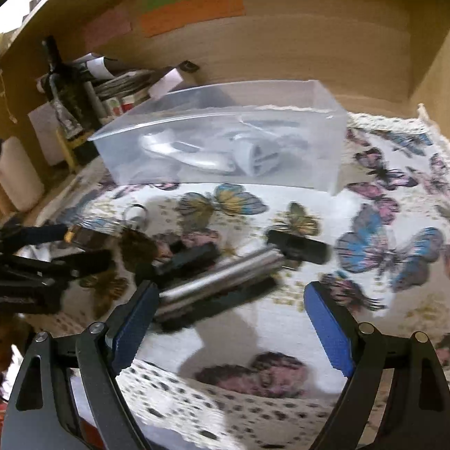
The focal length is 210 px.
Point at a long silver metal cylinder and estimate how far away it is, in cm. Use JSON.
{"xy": [258, 264], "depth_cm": 12.7}
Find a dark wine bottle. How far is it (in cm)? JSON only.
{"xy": [67, 111], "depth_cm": 24.0}
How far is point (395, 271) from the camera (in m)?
0.113
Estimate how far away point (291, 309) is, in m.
0.114
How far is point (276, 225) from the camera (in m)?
0.158
